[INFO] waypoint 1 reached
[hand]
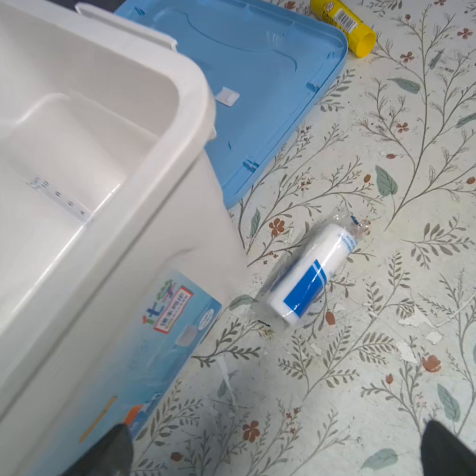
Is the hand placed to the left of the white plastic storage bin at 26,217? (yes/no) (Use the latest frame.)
No.
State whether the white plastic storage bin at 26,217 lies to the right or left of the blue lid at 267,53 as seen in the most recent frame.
left
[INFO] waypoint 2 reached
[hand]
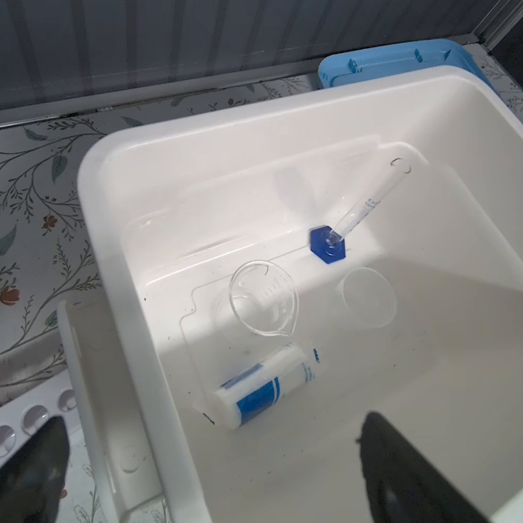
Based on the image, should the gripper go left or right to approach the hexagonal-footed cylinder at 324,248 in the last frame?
right
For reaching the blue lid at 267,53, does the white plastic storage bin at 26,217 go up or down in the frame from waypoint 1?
up
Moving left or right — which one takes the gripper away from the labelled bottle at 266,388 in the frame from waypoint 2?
left
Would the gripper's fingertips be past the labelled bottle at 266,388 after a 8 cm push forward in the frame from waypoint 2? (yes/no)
No.
